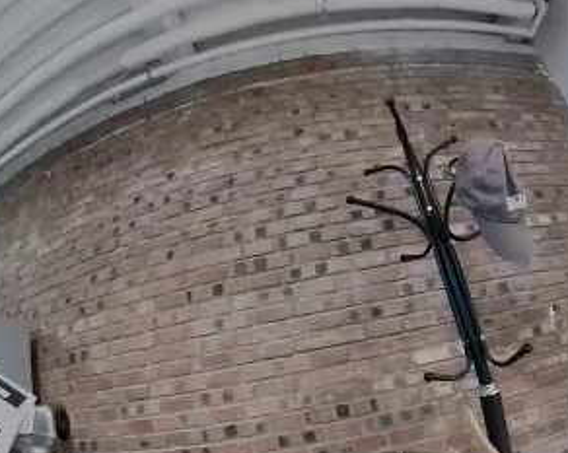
Checking: how far is the surface at (x=487, y=224) from my camera right now? No need to be exact. 47 cm
Tell me which of the surface at (x=207, y=383) and the surface at (x=209, y=63) is more distant from the lens. the surface at (x=209, y=63)
please estimate depth for the surface at (x=242, y=156)
No need to be exact. 130 cm
Estimate the true distance between the surface at (x=426, y=78) and the surface at (x=487, y=224). No need to be exact. 108 cm
Of the surface at (x=216, y=146) and the surface at (x=543, y=164), which is a longer way from the camera? the surface at (x=216, y=146)
Tell me how far into the scene the surface at (x=426, y=78) sits, measured from the camera. No need to be exact. 126 cm
Tell me the distance between the surface at (x=207, y=383) and the surface at (x=209, y=63). No need to be exact. 156 cm
